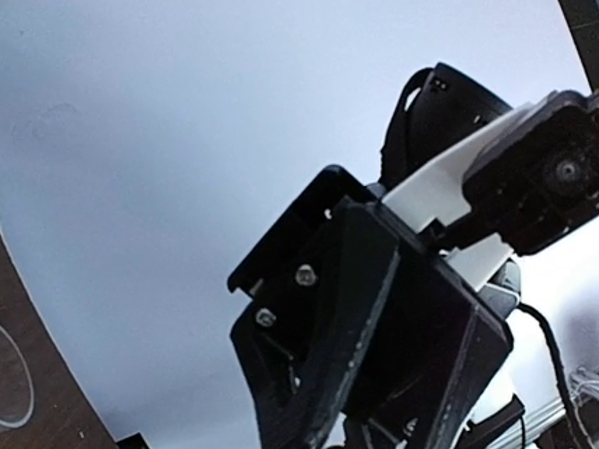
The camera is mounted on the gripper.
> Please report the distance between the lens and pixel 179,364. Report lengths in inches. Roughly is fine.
24 inches
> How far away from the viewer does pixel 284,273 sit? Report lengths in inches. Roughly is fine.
6 inches
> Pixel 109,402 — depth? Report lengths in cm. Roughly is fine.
60 centimetres
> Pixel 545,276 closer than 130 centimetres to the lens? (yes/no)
yes
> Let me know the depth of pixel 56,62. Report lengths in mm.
577 millimetres
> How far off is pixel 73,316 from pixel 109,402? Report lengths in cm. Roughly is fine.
13 centimetres
